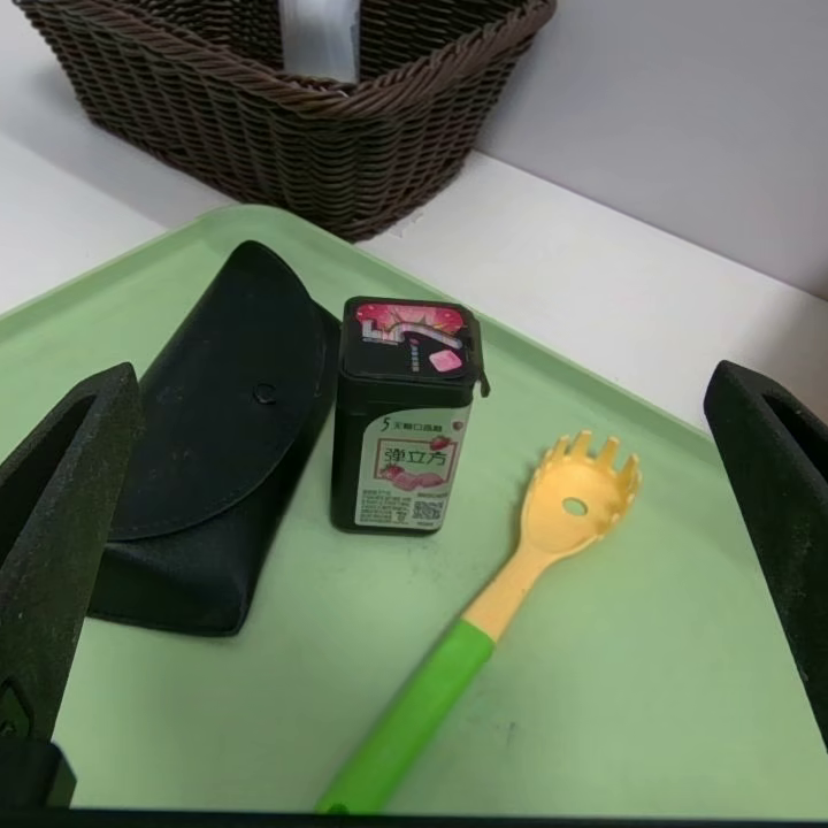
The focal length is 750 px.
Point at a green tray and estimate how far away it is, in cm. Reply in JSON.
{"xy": [633, 711], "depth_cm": 23.5}
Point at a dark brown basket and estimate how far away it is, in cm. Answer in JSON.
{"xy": [336, 151], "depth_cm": 34.8}
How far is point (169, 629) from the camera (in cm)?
24.2
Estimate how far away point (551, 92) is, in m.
0.446
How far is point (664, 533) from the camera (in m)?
0.285
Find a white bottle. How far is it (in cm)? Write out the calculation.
Location: (331, 50)
Opposite edges: (283, 41), (358, 41)
Size in pixels = 358 - 283 = 75 px
Physical size ≈ 3.5 cm
Distance = focal length × physical size / size in pixels = 750 × 3.5 / 75 = 35.0 cm
